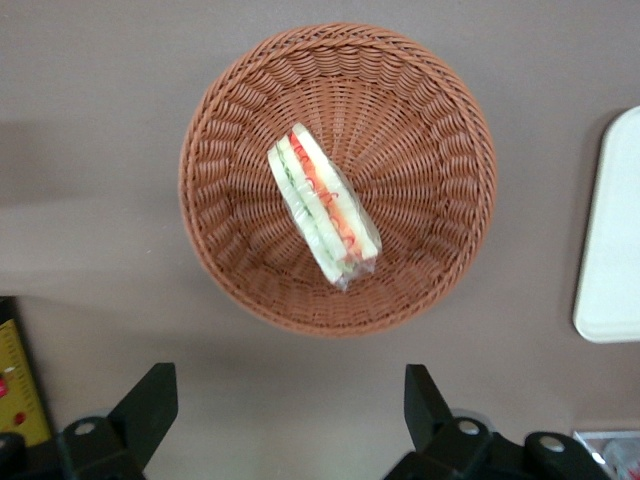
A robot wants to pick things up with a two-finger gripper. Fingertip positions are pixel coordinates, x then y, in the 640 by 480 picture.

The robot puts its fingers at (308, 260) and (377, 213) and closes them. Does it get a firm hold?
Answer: Yes

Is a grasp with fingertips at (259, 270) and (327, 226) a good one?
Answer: No

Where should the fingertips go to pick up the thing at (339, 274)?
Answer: [[299, 260], [374, 191]]

